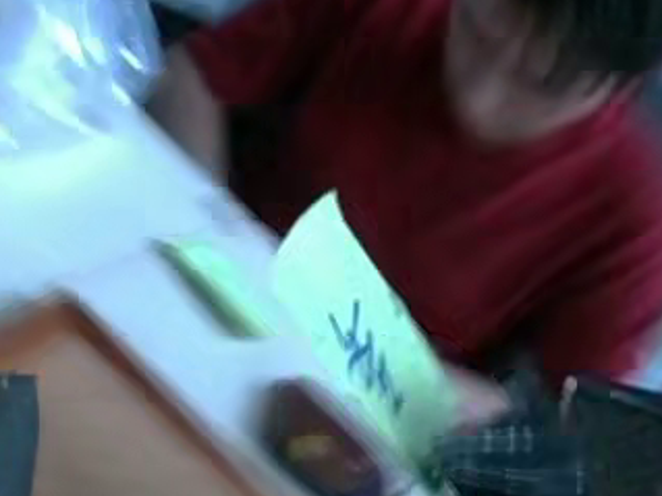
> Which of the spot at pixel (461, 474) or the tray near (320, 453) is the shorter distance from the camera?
The spot at pixel (461, 474), it seems.
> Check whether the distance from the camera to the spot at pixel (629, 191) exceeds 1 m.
nope
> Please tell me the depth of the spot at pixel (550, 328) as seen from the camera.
About 86.7 cm from the camera.
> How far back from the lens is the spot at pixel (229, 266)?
The spot at pixel (229, 266) sits about 51.0 cm away.
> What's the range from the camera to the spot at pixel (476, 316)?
The depth is 87.3 cm.
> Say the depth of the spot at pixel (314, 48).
Depth: 88.5 cm.
